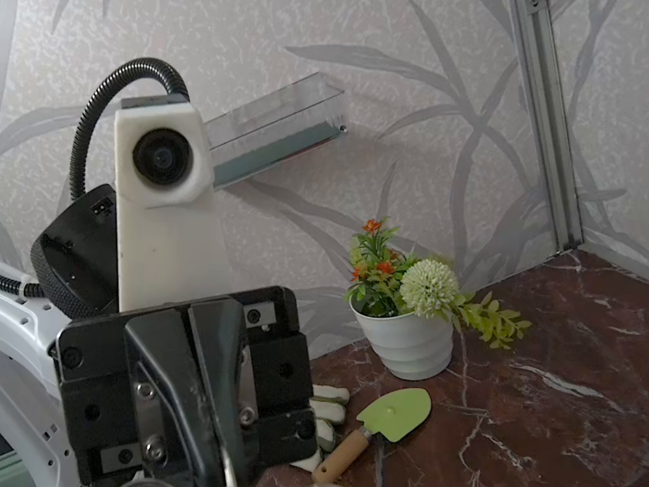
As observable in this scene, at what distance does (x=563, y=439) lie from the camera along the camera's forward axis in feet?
1.691

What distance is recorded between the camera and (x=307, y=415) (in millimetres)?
185

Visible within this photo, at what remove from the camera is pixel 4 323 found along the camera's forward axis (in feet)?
0.957

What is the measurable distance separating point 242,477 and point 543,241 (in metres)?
0.870

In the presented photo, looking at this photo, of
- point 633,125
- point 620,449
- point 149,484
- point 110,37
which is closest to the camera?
point 149,484

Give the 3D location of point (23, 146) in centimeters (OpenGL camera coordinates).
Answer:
(-48.2, 14.7, -62.5)

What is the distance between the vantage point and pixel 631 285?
0.693 meters

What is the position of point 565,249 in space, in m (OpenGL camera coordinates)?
(0.395, -0.013, -0.856)

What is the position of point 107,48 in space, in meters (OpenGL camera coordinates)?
(-0.328, 0.275, -0.616)

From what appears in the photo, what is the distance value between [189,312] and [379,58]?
0.639 metres

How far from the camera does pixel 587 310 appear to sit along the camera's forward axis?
67.2 centimetres

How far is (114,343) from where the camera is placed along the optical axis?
0.511ft

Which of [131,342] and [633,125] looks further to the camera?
[633,125]

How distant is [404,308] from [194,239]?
455mm

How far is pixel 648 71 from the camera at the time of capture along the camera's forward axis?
61.8cm

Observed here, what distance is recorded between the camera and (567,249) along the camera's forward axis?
33.64 inches

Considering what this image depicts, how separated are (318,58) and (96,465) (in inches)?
25.22

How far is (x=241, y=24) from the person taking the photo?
0.653 meters

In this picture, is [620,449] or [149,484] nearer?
[149,484]

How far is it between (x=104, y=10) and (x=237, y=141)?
0.281m

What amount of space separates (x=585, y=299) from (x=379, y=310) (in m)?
0.283

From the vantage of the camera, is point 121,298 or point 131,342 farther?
point 121,298

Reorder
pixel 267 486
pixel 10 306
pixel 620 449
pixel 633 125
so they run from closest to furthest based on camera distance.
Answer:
1. pixel 10 306
2. pixel 620 449
3. pixel 267 486
4. pixel 633 125
